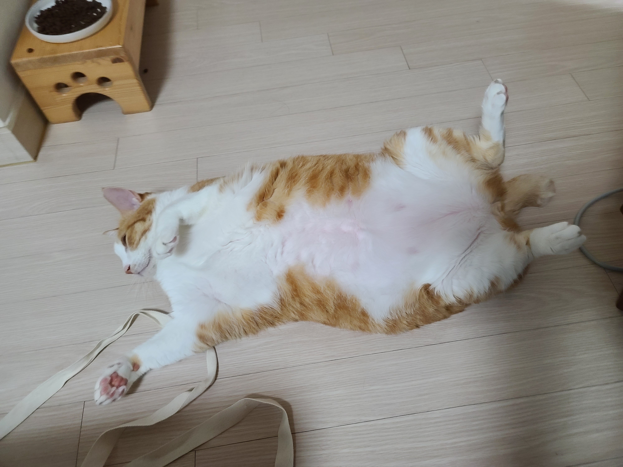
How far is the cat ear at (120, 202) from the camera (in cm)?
65.3
